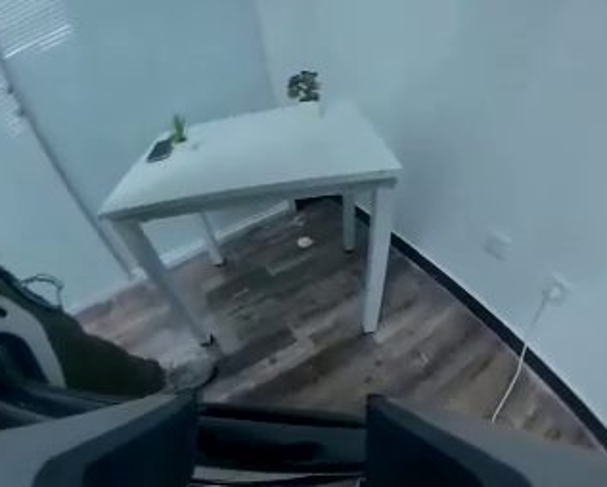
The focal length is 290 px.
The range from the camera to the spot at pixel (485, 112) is 0.801 meters.
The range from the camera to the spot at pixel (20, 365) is 0.165 meters.
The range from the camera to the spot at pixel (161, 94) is 1.165 meters.
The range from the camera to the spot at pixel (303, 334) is 1.206 meters.
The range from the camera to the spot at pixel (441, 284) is 1.289 meters.
